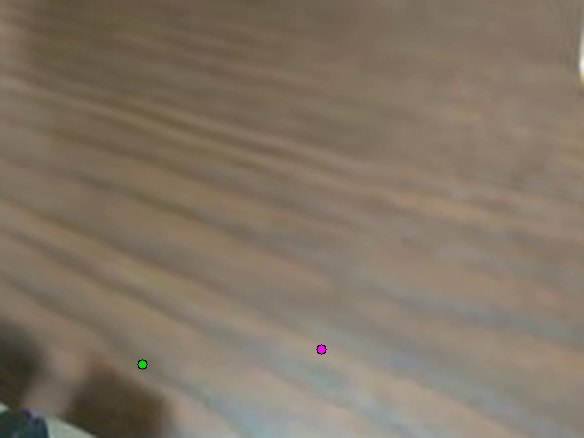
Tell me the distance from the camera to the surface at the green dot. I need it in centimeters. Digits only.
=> 30.2
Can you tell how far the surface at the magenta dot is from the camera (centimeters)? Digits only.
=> 28.3
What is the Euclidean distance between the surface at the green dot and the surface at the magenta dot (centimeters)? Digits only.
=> 5.7
